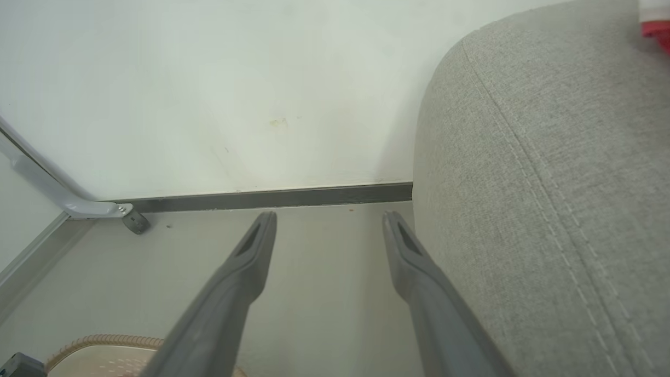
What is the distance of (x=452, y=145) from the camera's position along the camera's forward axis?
0.625ft

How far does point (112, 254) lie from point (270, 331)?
0.47 meters

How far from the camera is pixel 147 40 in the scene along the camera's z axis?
40.5cm

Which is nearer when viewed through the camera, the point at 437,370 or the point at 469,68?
the point at 437,370

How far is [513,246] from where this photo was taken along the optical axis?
11.1 cm

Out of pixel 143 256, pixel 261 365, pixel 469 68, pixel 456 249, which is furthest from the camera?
pixel 143 256

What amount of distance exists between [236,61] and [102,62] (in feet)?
0.77

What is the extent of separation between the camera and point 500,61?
0.626ft

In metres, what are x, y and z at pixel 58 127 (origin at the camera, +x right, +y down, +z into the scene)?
(-0.574, -0.127, 0.551)

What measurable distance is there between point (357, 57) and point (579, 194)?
0.33 m

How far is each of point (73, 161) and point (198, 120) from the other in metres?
0.39

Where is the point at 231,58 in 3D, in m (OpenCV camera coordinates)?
(-0.148, -0.187, 0.403)

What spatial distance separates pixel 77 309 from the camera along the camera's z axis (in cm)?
51.2

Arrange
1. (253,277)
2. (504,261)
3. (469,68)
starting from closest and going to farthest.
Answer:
(253,277) → (504,261) → (469,68)

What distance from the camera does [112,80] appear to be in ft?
1.50

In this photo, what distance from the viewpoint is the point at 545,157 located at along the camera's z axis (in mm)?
119

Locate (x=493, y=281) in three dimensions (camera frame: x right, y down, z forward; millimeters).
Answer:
(72, 42, 115)

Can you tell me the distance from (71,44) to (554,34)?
0.63 m

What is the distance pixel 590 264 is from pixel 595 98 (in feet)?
0.28

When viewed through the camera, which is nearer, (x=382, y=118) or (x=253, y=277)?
(x=253, y=277)

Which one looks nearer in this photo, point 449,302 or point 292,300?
point 449,302

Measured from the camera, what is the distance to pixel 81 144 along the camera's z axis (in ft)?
1.88

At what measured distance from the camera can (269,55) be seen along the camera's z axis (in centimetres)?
39.2
